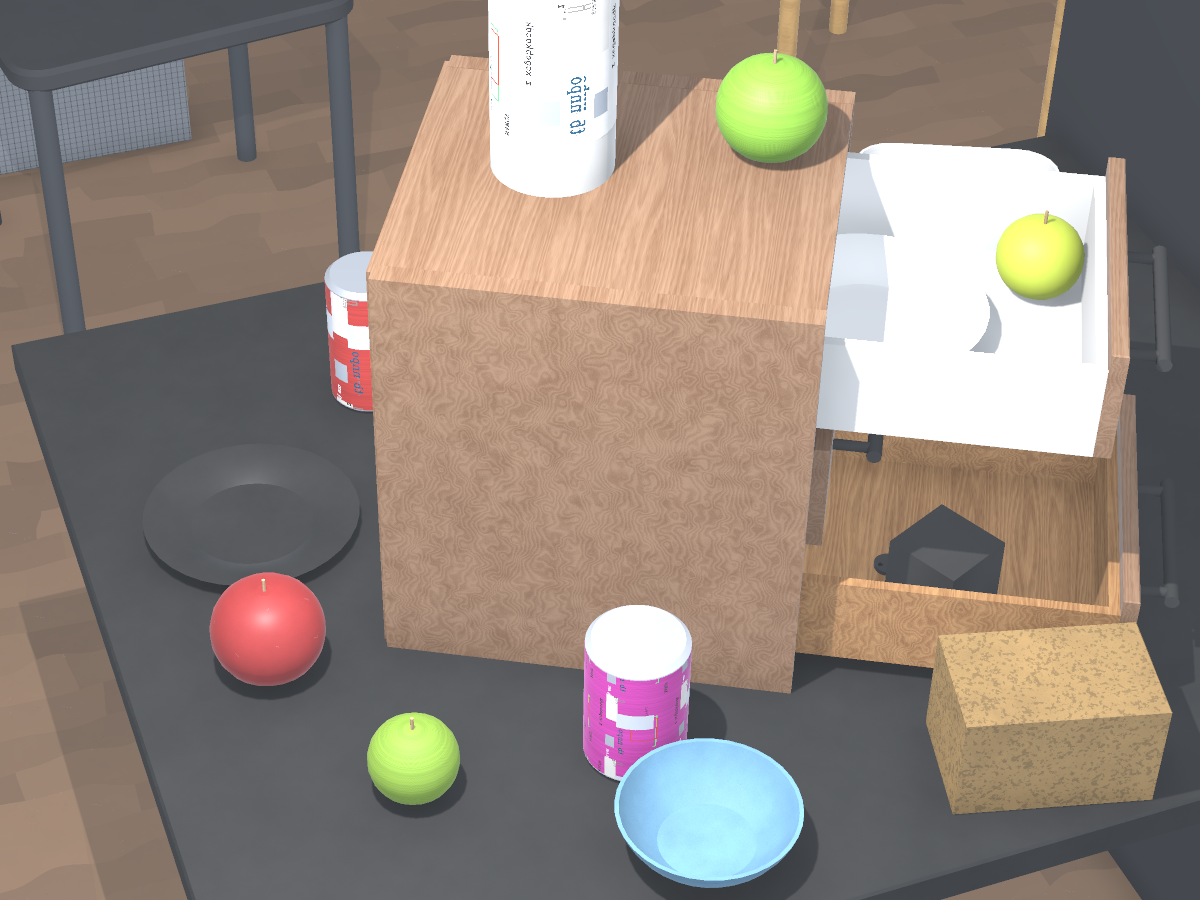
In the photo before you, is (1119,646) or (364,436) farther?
(364,436)

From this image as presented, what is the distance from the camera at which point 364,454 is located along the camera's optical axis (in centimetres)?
205.0

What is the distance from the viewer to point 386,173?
3625 mm

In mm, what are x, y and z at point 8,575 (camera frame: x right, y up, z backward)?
(-695, -147, -2960)

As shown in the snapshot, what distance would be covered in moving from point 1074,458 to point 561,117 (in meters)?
0.550

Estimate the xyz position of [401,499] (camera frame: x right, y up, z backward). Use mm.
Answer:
(-141, -35, -1783)

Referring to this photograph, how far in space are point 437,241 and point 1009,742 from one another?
51.7 cm

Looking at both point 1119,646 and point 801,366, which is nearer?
point 801,366

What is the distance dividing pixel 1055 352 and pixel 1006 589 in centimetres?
21.5

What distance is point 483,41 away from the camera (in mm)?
3912

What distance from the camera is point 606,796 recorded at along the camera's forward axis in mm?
1768

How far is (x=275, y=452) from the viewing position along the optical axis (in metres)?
2.028

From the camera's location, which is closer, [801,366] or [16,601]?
[801,366]

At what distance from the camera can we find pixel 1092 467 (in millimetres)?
1998

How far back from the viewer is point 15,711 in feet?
9.156

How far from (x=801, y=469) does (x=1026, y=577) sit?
0.294 metres

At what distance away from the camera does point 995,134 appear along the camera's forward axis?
3733mm
